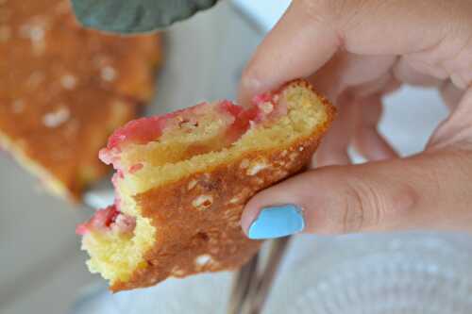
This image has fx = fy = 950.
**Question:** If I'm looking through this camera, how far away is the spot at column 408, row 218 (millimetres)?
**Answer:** 226 millimeters

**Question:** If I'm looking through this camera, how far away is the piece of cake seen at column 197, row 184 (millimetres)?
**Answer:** 204 millimeters

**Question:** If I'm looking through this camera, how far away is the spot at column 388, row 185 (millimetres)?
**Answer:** 222 millimeters

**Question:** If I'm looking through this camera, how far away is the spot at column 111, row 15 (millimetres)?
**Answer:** 222 millimeters

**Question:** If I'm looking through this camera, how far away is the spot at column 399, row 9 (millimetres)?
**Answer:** 220 millimeters

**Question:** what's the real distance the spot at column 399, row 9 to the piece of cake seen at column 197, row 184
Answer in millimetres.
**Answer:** 63 millimeters

